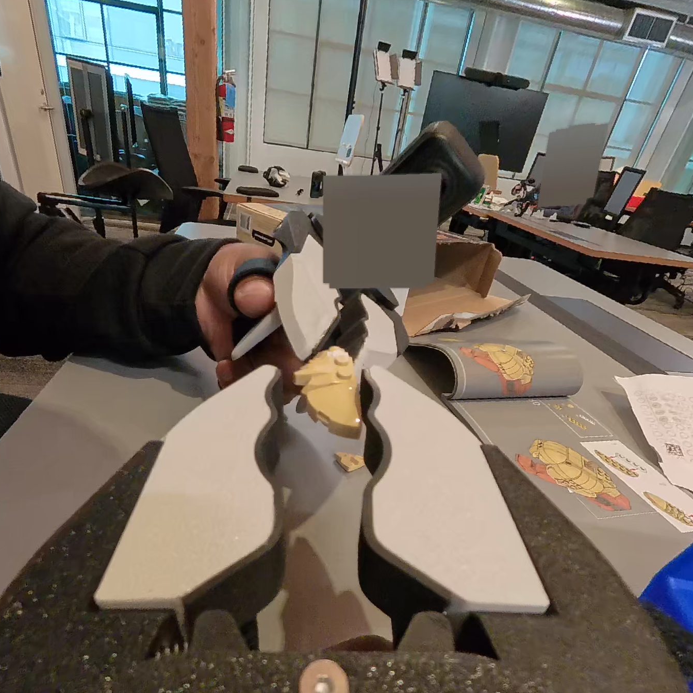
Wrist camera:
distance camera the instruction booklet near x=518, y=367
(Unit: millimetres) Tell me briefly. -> I'd estimate 361 mm.
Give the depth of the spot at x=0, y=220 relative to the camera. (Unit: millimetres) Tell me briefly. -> It's 291 mm away.
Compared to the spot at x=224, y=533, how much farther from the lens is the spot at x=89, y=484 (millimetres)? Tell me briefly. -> Just about 144 mm.
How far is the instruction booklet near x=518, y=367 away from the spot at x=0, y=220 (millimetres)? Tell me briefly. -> I'd say 408 mm.
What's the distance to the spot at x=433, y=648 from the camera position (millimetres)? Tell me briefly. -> I'd estimate 52 mm.
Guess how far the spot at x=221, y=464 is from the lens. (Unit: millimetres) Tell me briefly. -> Roughly 83 mm.
